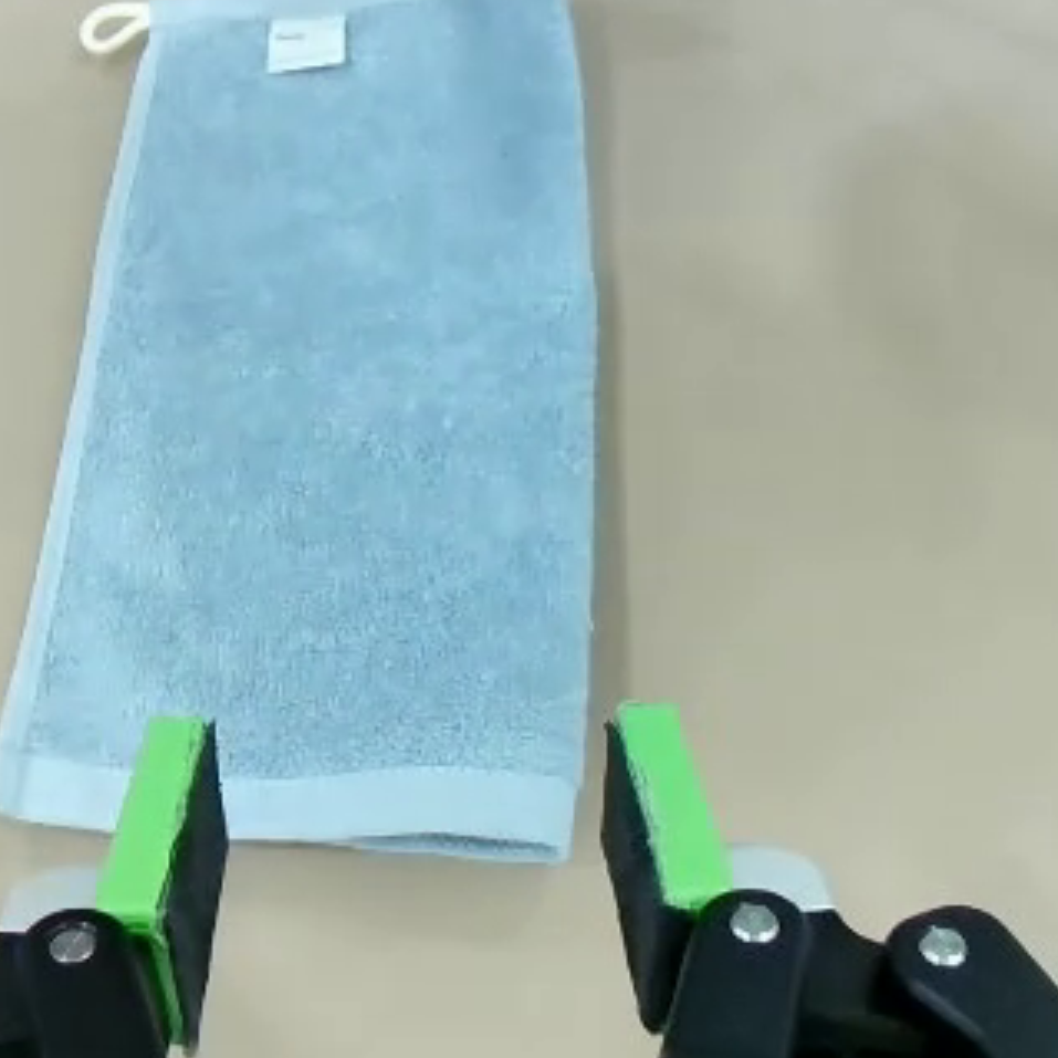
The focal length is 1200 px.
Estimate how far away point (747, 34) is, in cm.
48.4
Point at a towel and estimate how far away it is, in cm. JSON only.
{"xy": [333, 369], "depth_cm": 39.7}
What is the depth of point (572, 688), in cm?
34.0
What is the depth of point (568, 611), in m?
0.352
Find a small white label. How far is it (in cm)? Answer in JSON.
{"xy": [306, 41], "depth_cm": 47.9}
